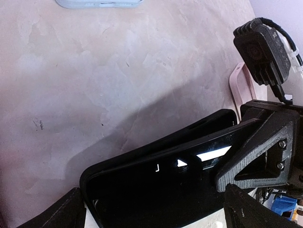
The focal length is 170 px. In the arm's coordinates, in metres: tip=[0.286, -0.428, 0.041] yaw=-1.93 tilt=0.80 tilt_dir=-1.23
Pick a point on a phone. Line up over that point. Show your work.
Phone: at (156, 190)
Spot straight below the gripper: (146, 193)
Gap right in the picture ≈ 0.006 m
Gap up in the picture ≈ 0.001 m
Picture right, in the arm's axes = (cos(yaw), sin(yaw)) = (cos(-1.93), sin(-1.93)) = (-0.352, -0.936)
Picture up, in the arm's axes = (-sin(yaw), cos(yaw)) = (0.936, -0.352)
Move = gap right × picture right + gap up × picture up = 0.006 × (-0.352, -0.936) + 0.001 × (0.936, -0.352) = (-0.001, -0.006) m
Goal = tip + move = (0.286, -0.428) + (-0.001, -0.006) = (0.285, -0.434) m
Distance to move = √((-0.001)² + (-0.006)²) = 0.006 m
Lined up before the move (within 0.02 m)? 0.006 < 0.02, so yes
